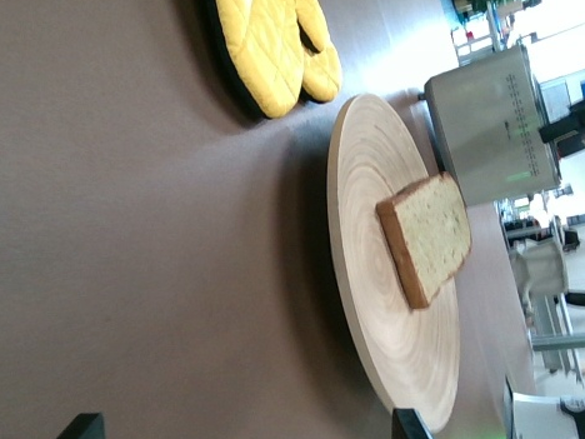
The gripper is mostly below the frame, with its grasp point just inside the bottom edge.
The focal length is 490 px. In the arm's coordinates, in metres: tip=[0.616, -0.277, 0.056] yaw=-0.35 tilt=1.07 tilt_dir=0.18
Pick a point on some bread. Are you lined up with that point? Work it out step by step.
Bread: pixel (423, 219)
Going straight down, the gripper lands at: (124, 422)
Offset right in the picture ≈ 0.320 m
Offset up in the picture ≈ 0.193 m
Picture right, in the arm's axes = (cos(yaw), sin(yaw)) = (cos(-0.35), sin(-0.35)) = (0.939, -0.343)
Picture up, in the arm's axes = (-sin(yaw), cos(yaw)) = (0.343, 0.939)
Move = offset right · picture right + offset up · picture up = 0.320 · (0.939, -0.343) + 0.193 · (0.343, 0.939) = (0.367, 0.071) m
Target = tip + move = (0.616, -0.277) + (0.367, 0.071) = (0.983, -0.206) m
Distance to move = √(0.367² + 0.071²) = 0.374 m
Lined up (within 0.02 m)? 0.374 ≥ 0.02, so no
